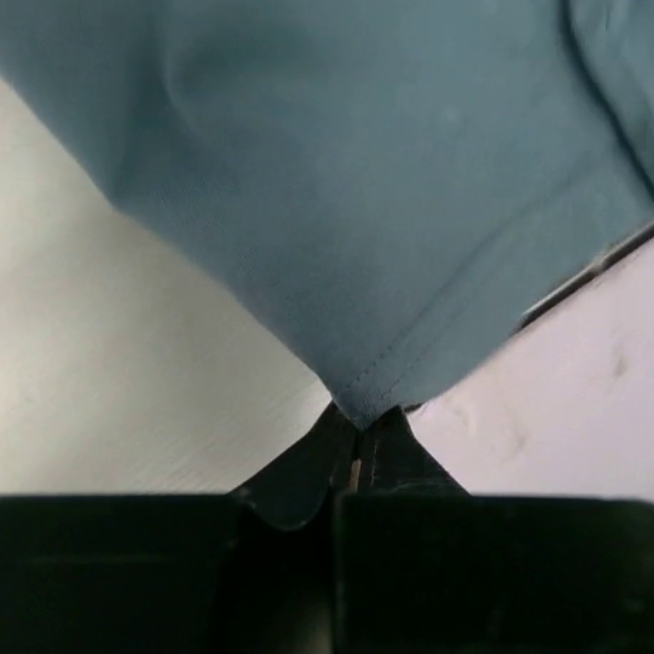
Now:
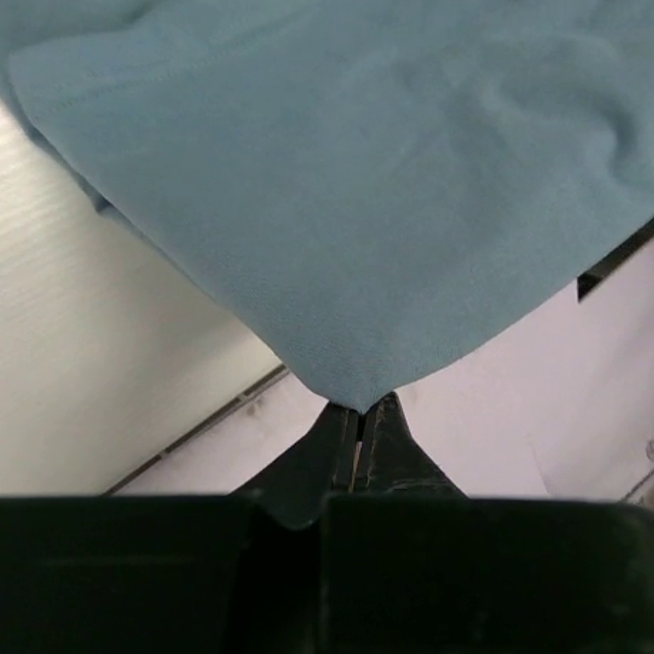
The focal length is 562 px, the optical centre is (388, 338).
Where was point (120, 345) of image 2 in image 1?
[67, 477]
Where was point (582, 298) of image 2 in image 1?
out of view
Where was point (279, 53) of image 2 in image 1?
out of view
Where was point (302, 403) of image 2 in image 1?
hidden
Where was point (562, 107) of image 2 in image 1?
out of view
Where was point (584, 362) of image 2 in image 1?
out of view
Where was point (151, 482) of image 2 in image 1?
hidden
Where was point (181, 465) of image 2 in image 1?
hidden
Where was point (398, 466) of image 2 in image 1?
on the gripper
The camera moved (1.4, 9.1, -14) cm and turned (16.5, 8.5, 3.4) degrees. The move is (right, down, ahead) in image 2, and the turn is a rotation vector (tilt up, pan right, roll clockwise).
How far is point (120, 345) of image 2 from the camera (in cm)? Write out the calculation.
Match in image 1: (67, 477)
Lens distortion: small
With the camera's turn undone = (67, 477) rotated by (-16.5, -8.5, -3.4) degrees = (-96, 725)
Shift in y = 725 - 345 = 380 px
Pixels from centre = 725 - 338 = 387 px
Depth = (focal length * move down - pixels from centre * move ahead) / shift = (562 * 9.1 - 387 * (-14)) / 380 = (5114.2 - (-5418)) / 380 = 10532.2 / 380 = 27.7 cm
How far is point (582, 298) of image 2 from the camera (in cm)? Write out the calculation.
Match in image 1: out of view, so can't triangulate
Depth ~ 50.1 cm
